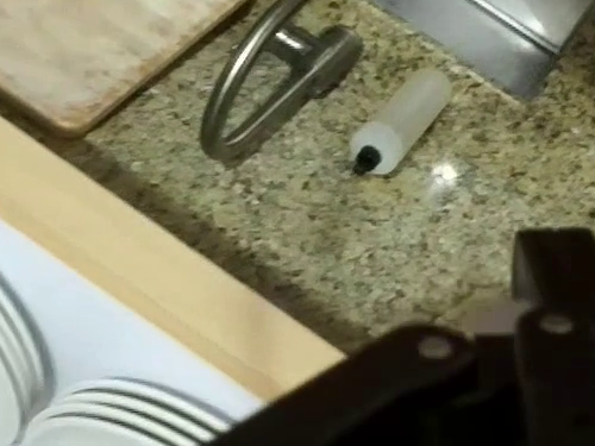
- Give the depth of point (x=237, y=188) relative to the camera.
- 1.026 m.
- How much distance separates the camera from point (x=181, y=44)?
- 1.068 m.
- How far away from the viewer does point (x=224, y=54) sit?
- 1.139 m.
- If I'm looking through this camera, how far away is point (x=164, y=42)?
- 1.056 m.
